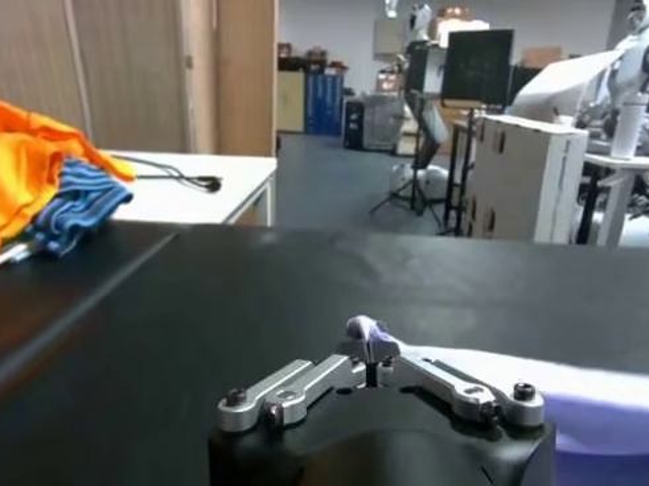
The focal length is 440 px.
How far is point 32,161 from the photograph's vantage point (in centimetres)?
53.6

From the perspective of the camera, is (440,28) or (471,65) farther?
(440,28)

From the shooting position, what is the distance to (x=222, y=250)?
54.6 centimetres

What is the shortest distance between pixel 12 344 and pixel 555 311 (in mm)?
482

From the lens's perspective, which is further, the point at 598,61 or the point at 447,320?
the point at 598,61

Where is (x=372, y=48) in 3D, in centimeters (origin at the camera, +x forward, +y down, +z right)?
(674.9, -304.5, 75.1)

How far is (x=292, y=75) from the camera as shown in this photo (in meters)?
7.10

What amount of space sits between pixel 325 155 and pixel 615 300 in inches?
216.12

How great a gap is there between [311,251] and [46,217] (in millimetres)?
309

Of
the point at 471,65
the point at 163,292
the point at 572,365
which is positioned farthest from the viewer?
the point at 471,65

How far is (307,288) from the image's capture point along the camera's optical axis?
455 millimetres

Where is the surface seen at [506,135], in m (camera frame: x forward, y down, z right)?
(1.491, -0.379, 0.643)

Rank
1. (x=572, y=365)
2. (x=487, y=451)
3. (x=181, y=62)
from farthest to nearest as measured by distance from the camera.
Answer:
(x=181, y=62) > (x=572, y=365) > (x=487, y=451)

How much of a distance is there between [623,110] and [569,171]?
10.25 inches

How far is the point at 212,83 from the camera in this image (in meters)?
2.07

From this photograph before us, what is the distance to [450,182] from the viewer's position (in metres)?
3.23

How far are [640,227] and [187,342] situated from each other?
299.8 cm

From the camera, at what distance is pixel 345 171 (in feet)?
16.18

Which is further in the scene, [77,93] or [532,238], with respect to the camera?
[77,93]

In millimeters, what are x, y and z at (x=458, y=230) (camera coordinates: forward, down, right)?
(2412, -71, 755)

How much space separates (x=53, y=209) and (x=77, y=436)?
347mm

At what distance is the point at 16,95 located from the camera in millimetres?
1862

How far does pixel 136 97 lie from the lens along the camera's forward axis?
182.1 centimetres
